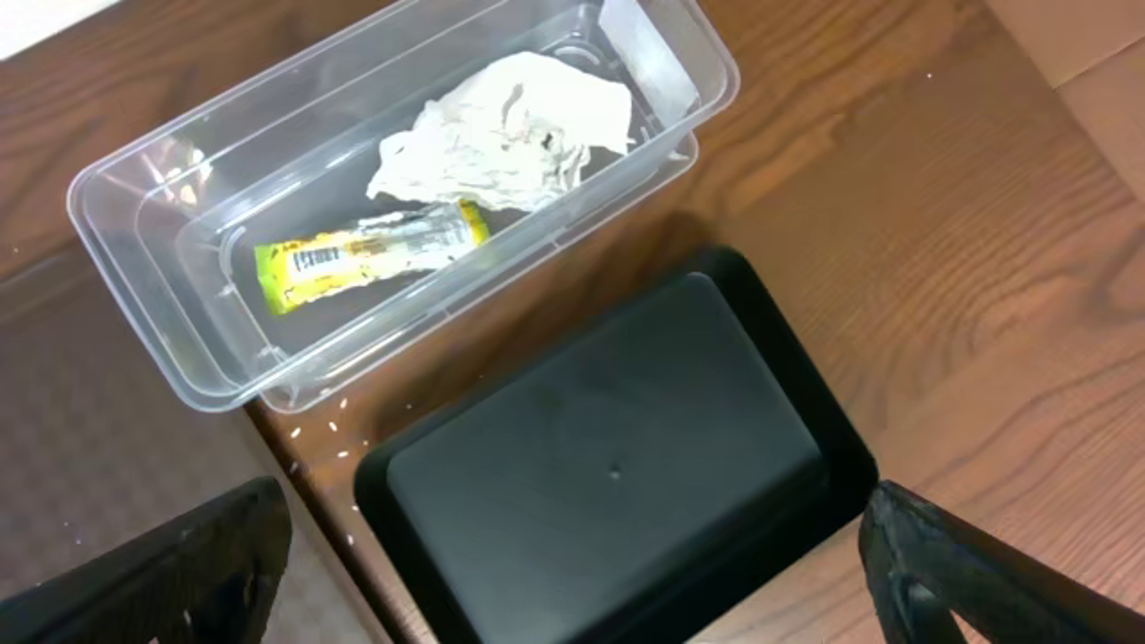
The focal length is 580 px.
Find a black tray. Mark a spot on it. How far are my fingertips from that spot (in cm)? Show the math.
Where the fingertips would meet: pixel (565, 532), depth ≈ 9.5 cm
Black tray: pixel (598, 499), depth ≈ 36.9 cm
Ahead = object depth − fingertip depth = 36.9 − 9.5 = 27.4 cm
Right of the fingertips ≈ 2.0 cm
Down from the fingertips ≈ 8.0 cm
Distance = √(ahead² + right² + down²) = √(27.4² + 2.0² + 8.0²) = 28.6 cm
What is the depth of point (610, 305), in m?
0.387
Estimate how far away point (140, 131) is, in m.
0.373
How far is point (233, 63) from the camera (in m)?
0.385
